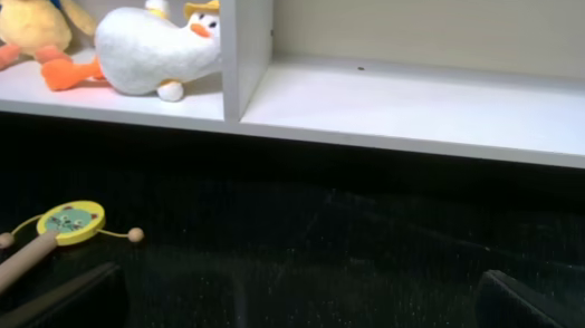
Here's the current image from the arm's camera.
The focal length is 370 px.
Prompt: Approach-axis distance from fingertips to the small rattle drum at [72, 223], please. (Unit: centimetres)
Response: approx. 16.6 centimetres

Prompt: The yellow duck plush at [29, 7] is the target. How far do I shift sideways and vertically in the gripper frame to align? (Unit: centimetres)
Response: left by 28.9 centimetres; up by 3.6 centimetres

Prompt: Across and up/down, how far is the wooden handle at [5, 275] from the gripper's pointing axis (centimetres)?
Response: left by 21.1 centimetres; down by 11.8 centimetres

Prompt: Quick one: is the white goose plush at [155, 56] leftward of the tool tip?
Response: yes

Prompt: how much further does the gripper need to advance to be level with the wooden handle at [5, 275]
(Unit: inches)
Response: approx. 4.3 inches

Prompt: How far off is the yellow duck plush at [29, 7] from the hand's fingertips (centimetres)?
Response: approx. 43.9 centimetres

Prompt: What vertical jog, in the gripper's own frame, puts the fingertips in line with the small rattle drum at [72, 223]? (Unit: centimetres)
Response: down by 11.7 centimetres

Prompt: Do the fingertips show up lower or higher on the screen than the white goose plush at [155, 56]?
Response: lower

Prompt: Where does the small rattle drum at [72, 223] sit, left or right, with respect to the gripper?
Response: left

